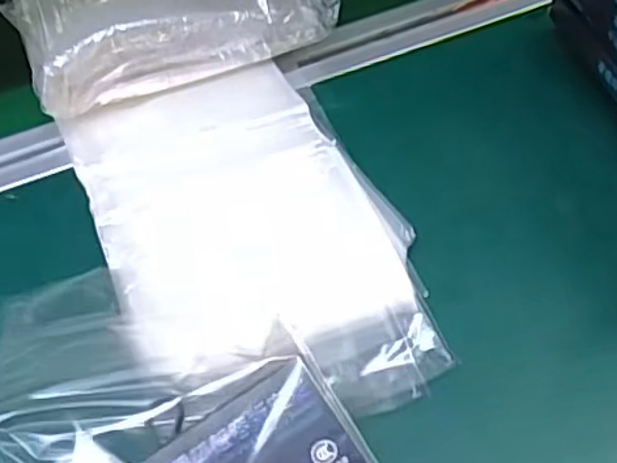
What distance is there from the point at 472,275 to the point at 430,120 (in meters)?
0.10

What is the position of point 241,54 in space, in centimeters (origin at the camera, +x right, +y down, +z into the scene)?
(-3.9, -10.1, 43.2)

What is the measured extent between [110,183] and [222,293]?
93mm

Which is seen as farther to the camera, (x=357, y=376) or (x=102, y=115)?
(x=102, y=115)

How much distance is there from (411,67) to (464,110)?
45 millimetres

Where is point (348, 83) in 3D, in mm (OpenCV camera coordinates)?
(23, -87, 447)

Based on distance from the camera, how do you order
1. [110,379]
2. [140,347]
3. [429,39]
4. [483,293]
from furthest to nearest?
[429,39]
[483,293]
[140,347]
[110,379]

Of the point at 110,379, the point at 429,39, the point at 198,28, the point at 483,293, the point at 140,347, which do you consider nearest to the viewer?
the point at 110,379

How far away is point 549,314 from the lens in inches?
13.84

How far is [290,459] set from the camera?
226 mm

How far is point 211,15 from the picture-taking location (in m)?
0.41

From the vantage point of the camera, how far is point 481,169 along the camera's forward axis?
1.335ft

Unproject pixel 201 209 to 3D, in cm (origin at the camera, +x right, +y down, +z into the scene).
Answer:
(-5.3, -1.1, 37.5)

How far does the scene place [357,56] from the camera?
0.46 meters

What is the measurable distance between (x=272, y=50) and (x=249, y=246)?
13.5 centimetres

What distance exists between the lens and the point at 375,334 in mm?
338

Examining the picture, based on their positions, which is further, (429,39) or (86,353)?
(429,39)

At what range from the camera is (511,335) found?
349mm

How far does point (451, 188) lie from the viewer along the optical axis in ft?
1.31

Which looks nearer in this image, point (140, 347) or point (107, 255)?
point (140, 347)

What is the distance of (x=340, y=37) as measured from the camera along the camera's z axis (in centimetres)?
48.8

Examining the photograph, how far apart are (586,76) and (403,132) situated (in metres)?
0.10

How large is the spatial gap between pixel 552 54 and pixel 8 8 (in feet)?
1.03
